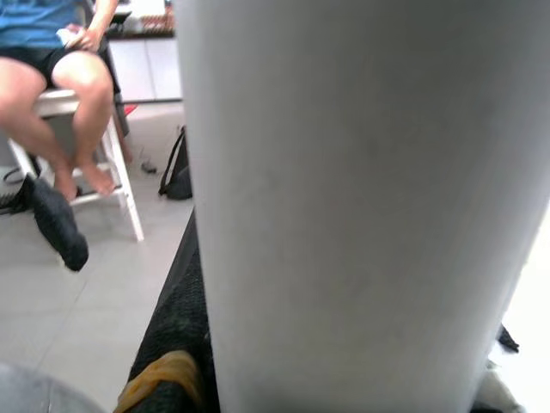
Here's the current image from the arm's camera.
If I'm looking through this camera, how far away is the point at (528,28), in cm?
approx. 3.8 centimetres
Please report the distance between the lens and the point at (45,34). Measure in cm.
approx. 103.1 centimetres
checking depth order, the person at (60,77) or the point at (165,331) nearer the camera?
the point at (165,331)
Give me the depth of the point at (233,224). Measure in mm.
approx. 53 millimetres
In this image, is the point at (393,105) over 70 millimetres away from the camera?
no
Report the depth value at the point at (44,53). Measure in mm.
approx. 1029 millimetres
